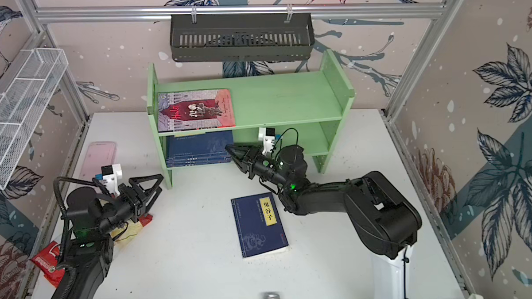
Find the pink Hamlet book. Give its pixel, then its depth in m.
(177, 110), 0.847 m
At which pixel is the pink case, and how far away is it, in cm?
(98, 154), 107.6 cm
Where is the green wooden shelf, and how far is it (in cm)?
(300, 109), 87.1 cm
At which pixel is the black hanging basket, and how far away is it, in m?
(246, 37), 1.071 m
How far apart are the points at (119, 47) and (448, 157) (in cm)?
109.9
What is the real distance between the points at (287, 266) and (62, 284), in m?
0.56
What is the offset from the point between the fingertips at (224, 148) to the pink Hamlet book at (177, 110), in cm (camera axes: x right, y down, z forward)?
-12.4, -10.1, -5.5
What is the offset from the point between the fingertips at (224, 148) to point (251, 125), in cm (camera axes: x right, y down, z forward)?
6.7, -6.1, -7.9
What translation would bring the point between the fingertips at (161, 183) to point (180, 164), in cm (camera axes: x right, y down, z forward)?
3.1, -3.9, 11.8
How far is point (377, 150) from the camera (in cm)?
112.4
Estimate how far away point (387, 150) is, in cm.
112.6
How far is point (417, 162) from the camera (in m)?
1.11
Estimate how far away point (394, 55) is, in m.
1.08
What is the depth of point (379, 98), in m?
1.21
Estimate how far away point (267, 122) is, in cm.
82.3
